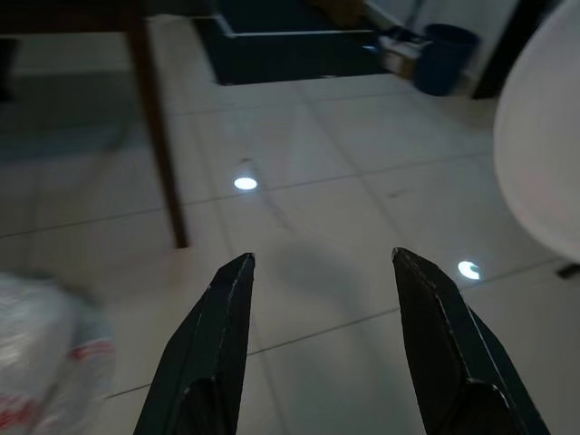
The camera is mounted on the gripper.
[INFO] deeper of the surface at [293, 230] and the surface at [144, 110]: the surface at [293, 230]
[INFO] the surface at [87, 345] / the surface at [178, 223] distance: 35.7 cm
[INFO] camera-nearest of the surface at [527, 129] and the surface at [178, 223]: the surface at [527, 129]
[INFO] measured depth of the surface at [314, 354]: 93.1 cm
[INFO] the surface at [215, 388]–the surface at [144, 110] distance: 79.7 cm
